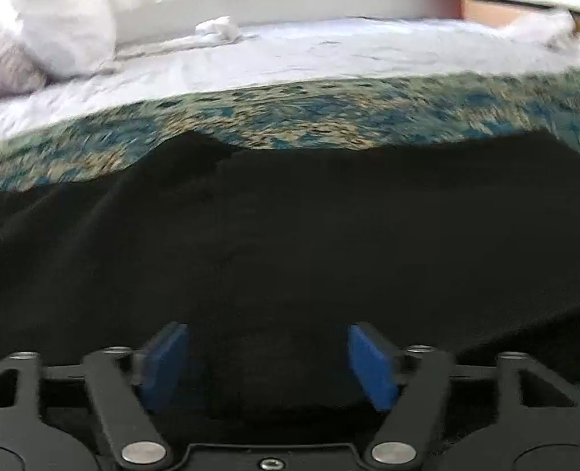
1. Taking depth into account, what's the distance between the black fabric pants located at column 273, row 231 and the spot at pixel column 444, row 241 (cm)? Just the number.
9.6
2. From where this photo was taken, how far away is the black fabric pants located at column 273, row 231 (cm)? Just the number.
24.4
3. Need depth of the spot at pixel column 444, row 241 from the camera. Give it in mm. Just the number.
225
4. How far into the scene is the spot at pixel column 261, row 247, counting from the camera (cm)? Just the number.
23.1
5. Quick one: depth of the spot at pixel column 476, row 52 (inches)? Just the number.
32.9
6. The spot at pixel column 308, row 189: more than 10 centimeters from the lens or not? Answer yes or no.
yes
